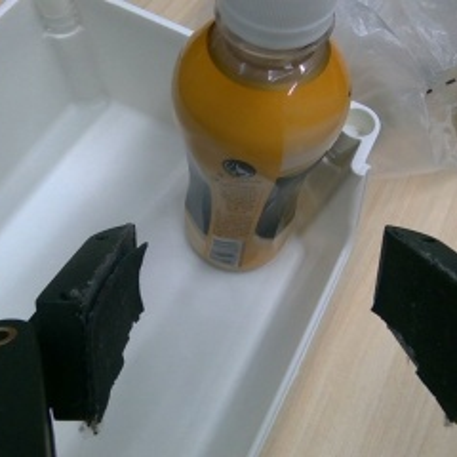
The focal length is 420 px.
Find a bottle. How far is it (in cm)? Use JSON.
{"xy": [259, 82], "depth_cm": 11.3}
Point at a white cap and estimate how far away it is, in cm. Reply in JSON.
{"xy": [280, 23], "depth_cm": 9.9}
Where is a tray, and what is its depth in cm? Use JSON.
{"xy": [19, 157], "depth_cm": 25.7}
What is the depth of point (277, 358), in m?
0.208
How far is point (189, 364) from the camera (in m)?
0.220
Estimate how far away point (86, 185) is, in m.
0.256
